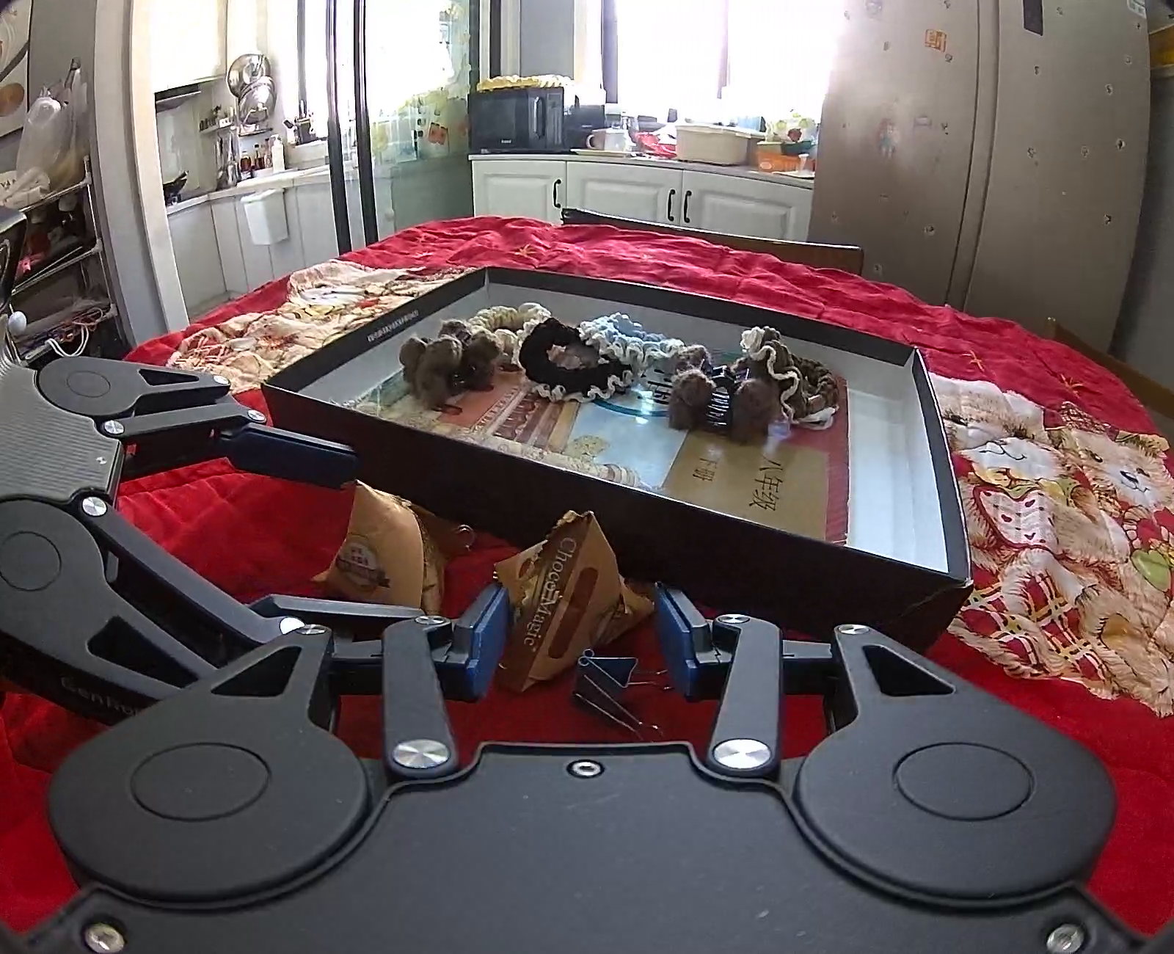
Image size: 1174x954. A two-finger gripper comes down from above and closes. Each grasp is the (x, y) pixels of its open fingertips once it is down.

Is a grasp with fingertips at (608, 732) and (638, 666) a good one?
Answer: Yes

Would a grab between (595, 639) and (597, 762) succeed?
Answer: No

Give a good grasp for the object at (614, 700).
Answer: [[556, 729], [653, 657]]

